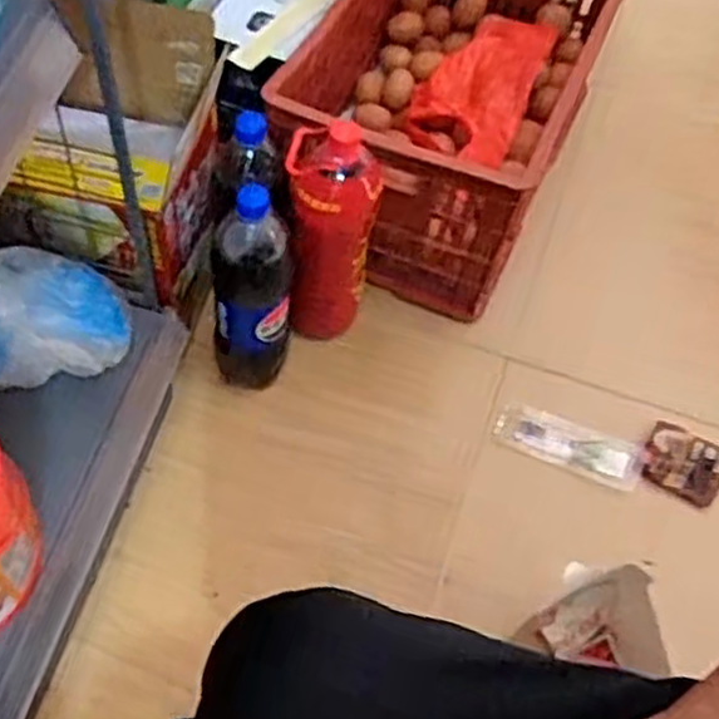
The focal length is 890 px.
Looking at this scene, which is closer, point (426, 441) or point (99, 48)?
point (99, 48)

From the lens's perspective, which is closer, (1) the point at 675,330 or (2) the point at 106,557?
(2) the point at 106,557

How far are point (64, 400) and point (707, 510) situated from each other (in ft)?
2.251

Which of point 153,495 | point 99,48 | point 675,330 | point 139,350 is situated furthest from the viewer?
point 675,330

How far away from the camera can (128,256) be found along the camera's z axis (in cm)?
89.1

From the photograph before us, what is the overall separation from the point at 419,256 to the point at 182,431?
13.75 inches

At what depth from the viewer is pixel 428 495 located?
39.72 inches

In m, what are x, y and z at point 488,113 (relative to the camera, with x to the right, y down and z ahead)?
(0.155, -0.307, 1.157)

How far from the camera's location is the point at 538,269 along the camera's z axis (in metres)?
1.177

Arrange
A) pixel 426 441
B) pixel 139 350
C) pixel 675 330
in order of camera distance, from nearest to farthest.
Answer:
pixel 139 350 → pixel 426 441 → pixel 675 330

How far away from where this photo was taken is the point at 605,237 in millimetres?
1214

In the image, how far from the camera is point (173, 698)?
34.15 inches

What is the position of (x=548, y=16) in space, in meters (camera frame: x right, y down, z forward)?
(0.239, -0.447, 1.223)

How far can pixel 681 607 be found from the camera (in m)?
0.962

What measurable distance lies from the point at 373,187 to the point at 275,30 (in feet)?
0.833

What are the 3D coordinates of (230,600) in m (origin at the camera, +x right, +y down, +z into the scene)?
(-0.134, 0.249, 0.908)

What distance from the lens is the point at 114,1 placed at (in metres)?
0.861

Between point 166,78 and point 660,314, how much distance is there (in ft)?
2.195

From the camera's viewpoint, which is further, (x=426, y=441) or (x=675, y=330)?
(x=675, y=330)

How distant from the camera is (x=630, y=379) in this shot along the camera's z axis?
1.118 metres

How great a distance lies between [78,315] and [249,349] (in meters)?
0.205

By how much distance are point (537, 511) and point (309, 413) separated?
26.9cm

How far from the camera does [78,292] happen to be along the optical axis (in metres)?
0.850
